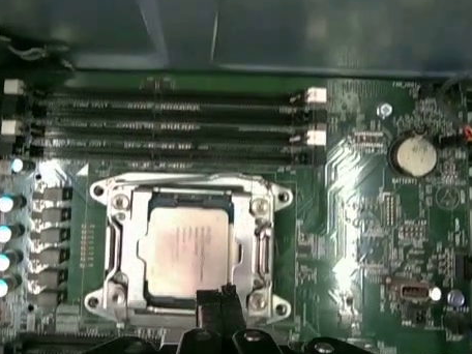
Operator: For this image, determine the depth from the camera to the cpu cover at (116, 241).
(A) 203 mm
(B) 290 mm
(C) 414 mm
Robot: (A) 203 mm
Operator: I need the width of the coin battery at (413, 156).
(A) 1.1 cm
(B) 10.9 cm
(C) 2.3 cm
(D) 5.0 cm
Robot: (C) 2.3 cm
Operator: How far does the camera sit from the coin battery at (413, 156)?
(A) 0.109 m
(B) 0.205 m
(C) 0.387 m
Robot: (B) 0.205 m
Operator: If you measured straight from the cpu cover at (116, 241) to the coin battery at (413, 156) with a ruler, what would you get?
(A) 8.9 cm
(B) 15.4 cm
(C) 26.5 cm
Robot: (B) 15.4 cm
